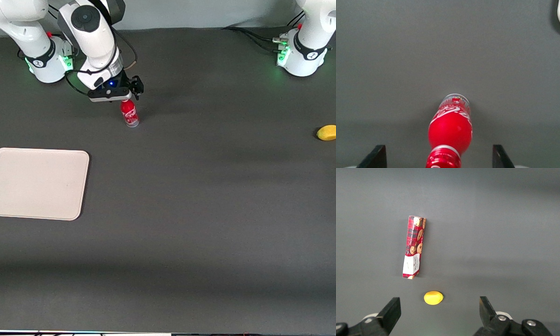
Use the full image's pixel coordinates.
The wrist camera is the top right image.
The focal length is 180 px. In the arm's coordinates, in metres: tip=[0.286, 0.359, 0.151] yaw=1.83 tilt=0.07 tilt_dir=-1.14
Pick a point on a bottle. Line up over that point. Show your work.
Bottle: pixel (451, 132)
Going straight down, the gripper lands at: (441, 132)
Gap right in the image ≈ 0.010 m
Gap up in the image ≈ -0.001 m
Image right, in the arm's axes = (cos(yaw), sin(yaw)) = (cos(1.83), sin(1.83)) = (-0.256, 0.967)
Image up, in the arm's axes = (-sin(yaw), cos(yaw)) = (-0.967, -0.256)
Move = gap right × image right + gap up × image up = 0.010 × (-0.256, 0.967) + (-0.001) × (-0.967, -0.256) = (-0.002, 0.010) m
Goal = tip + move = (0.286, 0.359) + (-0.002, 0.010) = (0.284, 0.369) m
Distance to move = √((-0.002)² + 0.010²) = 0.010 m
Lined up before the move (within 0.02 m)? 0.010 < 0.02, so yes
